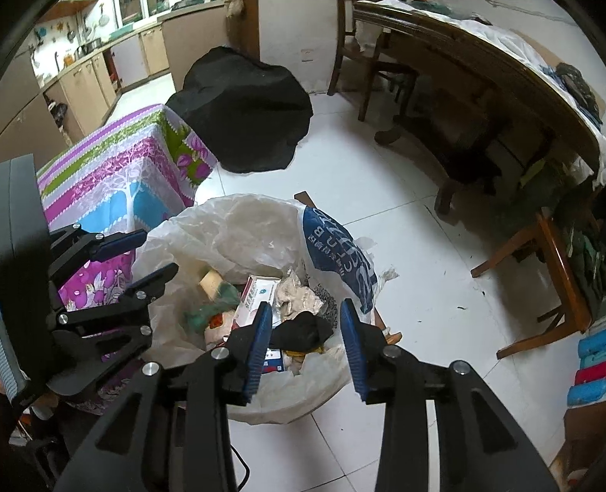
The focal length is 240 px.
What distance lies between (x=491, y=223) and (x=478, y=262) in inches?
11.80

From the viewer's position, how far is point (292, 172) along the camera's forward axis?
987 millimetres

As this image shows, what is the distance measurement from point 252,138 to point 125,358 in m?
1.064

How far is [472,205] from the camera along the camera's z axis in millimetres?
943

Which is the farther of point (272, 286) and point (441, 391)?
point (272, 286)

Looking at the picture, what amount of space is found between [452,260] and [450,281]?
0.318ft

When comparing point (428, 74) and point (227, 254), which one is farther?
point (428, 74)

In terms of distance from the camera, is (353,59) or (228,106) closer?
(228,106)

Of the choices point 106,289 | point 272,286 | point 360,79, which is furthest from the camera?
point 360,79

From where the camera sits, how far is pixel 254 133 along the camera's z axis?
98.9cm

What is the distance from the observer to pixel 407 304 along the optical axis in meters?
0.703

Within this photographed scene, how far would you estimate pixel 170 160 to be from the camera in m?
0.422

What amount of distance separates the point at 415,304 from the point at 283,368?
577 millimetres

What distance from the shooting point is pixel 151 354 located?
0.167 metres

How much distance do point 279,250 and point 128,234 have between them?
0.207 m

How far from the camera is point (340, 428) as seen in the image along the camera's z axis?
1.657 feet

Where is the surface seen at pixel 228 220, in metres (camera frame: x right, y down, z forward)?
(-0.089, -0.030, 0.271)

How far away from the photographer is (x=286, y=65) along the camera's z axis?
46.39 inches

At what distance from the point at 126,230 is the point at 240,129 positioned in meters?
0.894

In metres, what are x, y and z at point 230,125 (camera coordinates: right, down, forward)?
(-0.328, -0.541, 0.923)

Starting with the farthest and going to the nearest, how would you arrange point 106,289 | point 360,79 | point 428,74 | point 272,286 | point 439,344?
point 360,79 > point 439,344 > point 428,74 > point 272,286 > point 106,289

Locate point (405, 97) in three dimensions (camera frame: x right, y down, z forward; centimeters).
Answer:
(66.4, -97.4, 121.0)

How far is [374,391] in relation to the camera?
0.064 m
